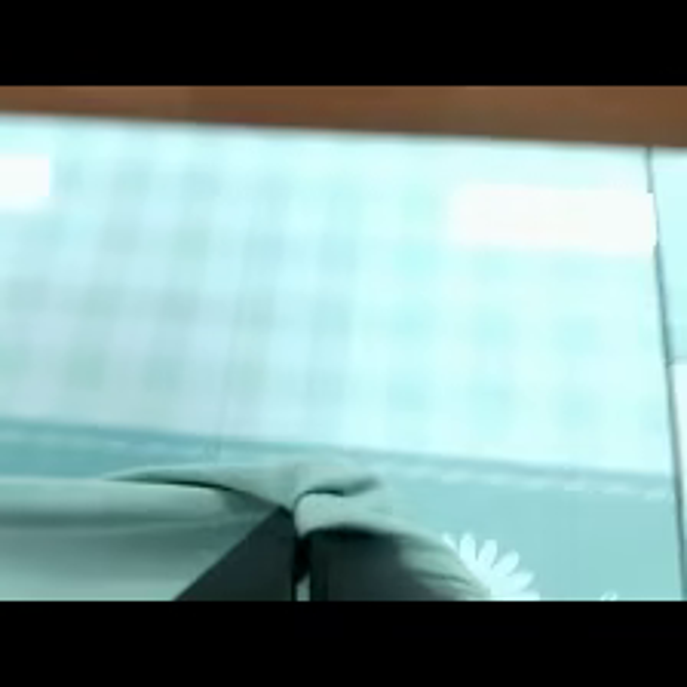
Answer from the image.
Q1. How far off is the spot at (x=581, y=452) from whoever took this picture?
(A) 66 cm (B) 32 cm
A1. (A) 66 cm

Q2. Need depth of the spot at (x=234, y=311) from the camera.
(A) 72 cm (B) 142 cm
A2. (A) 72 cm

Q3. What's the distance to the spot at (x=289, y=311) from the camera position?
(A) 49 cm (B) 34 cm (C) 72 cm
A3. (C) 72 cm

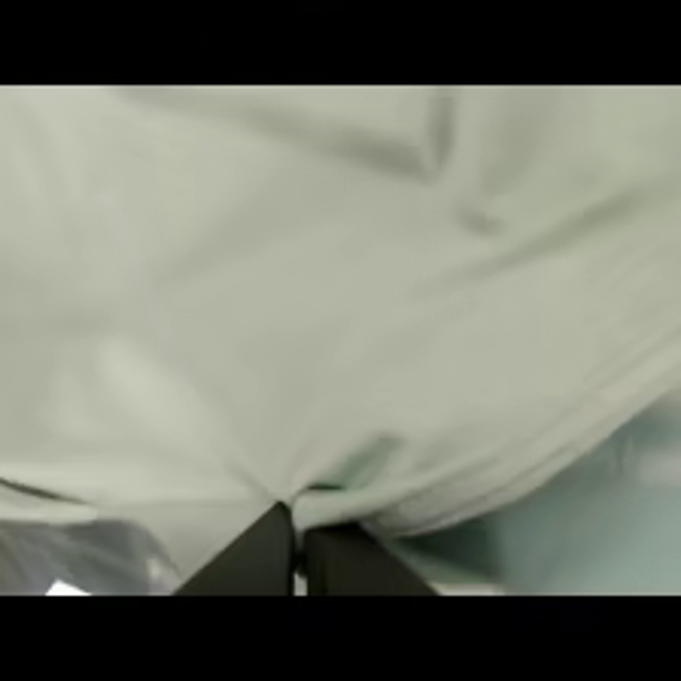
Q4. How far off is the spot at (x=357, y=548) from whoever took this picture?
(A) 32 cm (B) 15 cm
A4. (B) 15 cm

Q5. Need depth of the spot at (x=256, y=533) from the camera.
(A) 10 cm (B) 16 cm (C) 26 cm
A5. (B) 16 cm

